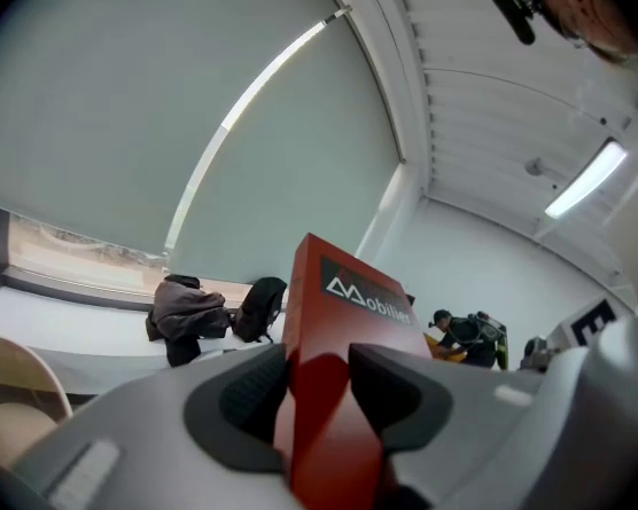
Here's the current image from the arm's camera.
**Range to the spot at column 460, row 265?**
223.0 centimetres.

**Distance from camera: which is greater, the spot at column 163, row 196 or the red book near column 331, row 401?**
The spot at column 163, row 196.

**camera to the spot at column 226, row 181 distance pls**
68.4 centimetres.

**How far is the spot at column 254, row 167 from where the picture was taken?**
75.1 centimetres.

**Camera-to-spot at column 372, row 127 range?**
127.2 centimetres.

